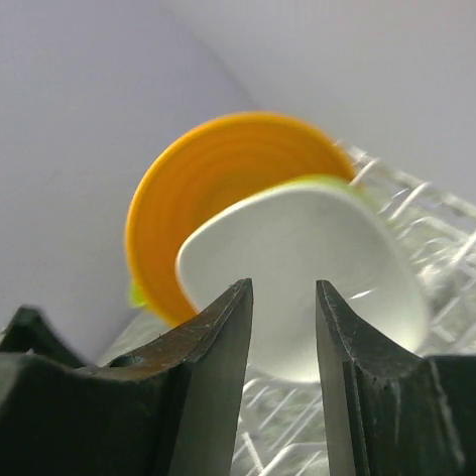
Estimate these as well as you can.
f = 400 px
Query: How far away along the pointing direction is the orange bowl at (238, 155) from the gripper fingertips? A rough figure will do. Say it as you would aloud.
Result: eight centimetres
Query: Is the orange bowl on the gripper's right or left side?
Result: left
